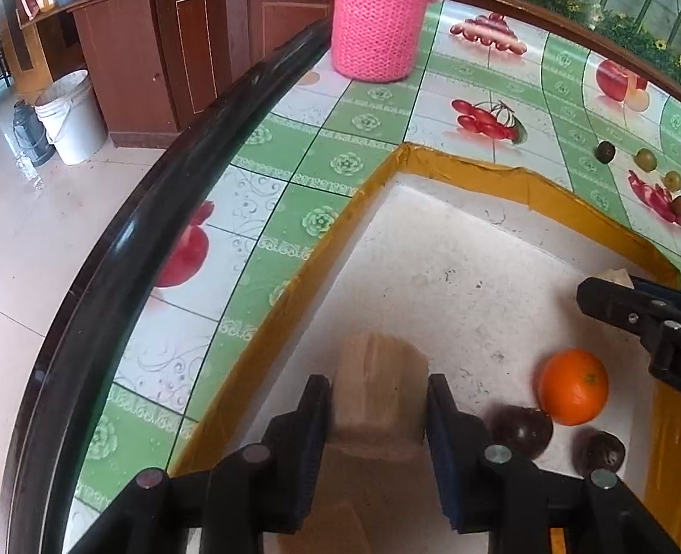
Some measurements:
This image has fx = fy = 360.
the spot at pixel (x=637, y=533) z-depth:
1.5 in.
range the spot at pixel (x=637, y=533) to the spot at pixel (x=359, y=301):
5.6 in.
measured depth of the spot at pixel (x=359, y=301):
6.5 in.
closer: the spot at pixel (x=514, y=216) or the spot at pixel (x=354, y=36):
The spot at pixel (x=514, y=216).
more distant of the spot at pixel (x=586, y=232) / the spot at pixel (x=501, y=468):
The spot at pixel (x=586, y=232).
range the spot at pixel (x=354, y=36) to the spot at pixel (x=389, y=82):
2.2 in.
camera-to-spot at pixel (x=389, y=82) distance:
11.3 in.
